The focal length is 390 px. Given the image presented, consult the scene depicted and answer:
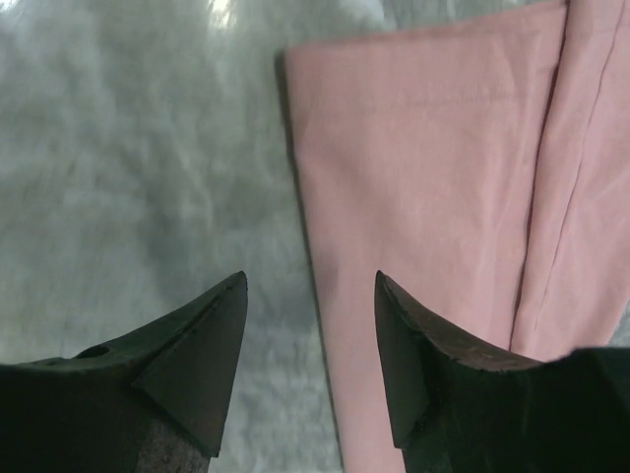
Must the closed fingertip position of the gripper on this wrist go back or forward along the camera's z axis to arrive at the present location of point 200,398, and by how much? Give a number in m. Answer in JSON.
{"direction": "back", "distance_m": 0.056}

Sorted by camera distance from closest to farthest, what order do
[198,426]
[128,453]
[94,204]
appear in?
[128,453], [198,426], [94,204]

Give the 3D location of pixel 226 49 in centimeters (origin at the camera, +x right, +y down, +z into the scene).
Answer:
(-3.4, -6.5, 13.6)

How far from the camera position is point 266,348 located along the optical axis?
19.7cm

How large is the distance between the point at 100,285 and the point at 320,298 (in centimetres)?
9.7

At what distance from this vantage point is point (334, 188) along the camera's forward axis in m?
0.172

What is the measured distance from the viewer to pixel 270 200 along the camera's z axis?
0.165 m

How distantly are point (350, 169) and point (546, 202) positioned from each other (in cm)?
12.7

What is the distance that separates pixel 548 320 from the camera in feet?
0.893

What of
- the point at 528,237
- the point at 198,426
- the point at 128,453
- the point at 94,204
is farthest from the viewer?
the point at 528,237

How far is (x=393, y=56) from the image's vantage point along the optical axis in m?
0.155

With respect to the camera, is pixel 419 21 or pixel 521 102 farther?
pixel 521 102

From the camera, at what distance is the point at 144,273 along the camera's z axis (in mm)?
158

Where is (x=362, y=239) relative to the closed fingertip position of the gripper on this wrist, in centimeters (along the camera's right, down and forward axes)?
(2.4, -1.6, 3.6)

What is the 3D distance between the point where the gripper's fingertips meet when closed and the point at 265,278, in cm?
3.8

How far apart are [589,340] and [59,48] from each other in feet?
1.186

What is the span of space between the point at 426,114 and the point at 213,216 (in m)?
0.102

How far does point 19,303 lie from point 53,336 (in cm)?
1.9

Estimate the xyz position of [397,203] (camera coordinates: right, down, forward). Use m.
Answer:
(0.035, -0.015, 0.182)

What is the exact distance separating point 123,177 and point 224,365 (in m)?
0.078

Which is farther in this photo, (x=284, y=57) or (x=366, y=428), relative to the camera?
(x=366, y=428)

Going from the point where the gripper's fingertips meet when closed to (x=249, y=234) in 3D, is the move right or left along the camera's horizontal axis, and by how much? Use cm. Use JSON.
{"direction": "left", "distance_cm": 2.6}

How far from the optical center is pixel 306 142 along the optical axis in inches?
6.28

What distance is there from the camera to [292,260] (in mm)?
182

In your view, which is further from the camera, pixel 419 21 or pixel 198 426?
pixel 419 21

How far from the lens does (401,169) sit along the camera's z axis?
0.176m

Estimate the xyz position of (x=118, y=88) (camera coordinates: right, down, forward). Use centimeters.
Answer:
(-6.9, -4.9, 12.9)
